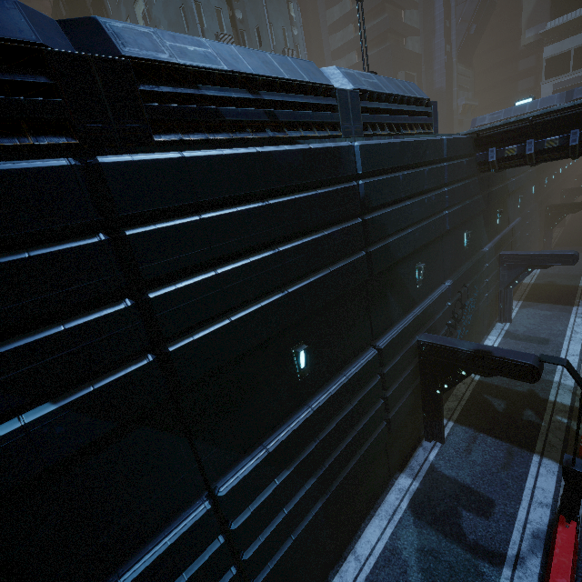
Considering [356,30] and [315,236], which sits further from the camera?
[356,30]

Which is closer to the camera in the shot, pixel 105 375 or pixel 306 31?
pixel 105 375

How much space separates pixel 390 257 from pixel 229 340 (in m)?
6.02

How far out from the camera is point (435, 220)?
11219mm

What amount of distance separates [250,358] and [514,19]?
244ft

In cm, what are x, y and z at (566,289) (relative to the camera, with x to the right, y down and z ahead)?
(2137, -11, 2253)

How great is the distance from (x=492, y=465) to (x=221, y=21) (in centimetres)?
2865

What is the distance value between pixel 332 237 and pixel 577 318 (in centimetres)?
2112

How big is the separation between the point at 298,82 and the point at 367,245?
445cm

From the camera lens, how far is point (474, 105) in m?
44.2

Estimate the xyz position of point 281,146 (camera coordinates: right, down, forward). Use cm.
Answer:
(-19, -290, 586)

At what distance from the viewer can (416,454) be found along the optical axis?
39.4 feet

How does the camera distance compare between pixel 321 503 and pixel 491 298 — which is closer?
pixel 321 503

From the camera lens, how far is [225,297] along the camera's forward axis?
5.22m

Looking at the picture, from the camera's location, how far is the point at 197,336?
494cm

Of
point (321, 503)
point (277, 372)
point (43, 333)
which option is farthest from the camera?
point (321, 503)

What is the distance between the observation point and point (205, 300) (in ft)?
16.3

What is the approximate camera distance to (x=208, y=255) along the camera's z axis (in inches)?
194

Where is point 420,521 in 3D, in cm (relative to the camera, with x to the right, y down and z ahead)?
(432, 768, 970)

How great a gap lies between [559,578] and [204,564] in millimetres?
8595

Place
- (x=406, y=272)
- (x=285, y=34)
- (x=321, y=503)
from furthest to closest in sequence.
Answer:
(x=285, y=34), (x=406, y=272), (x=321, y=503)

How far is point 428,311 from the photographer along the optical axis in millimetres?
11617

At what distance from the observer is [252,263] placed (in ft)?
18.2
